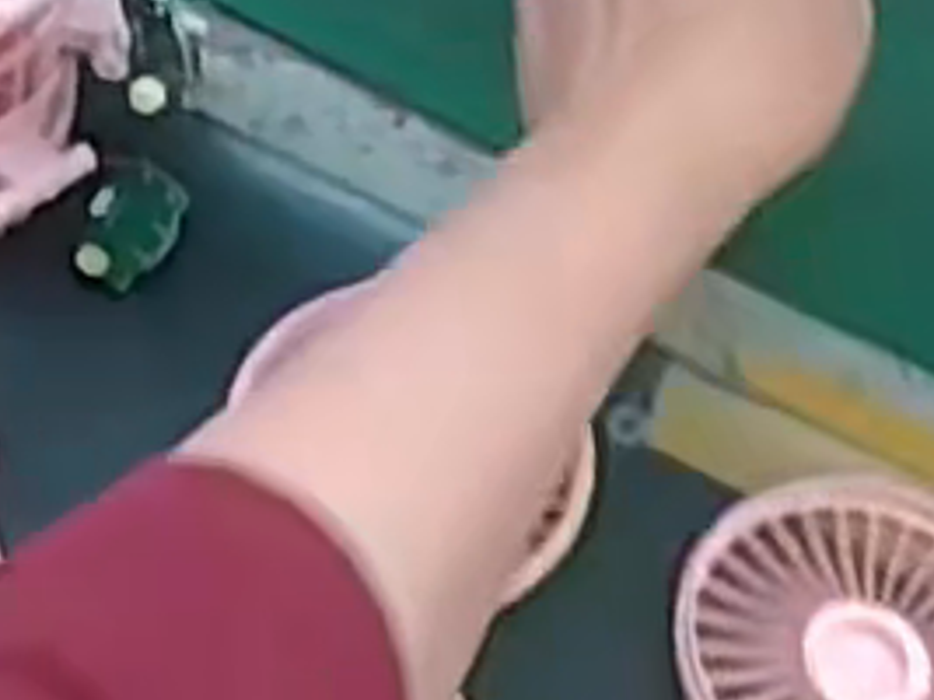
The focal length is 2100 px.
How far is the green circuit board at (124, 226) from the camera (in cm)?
54.6
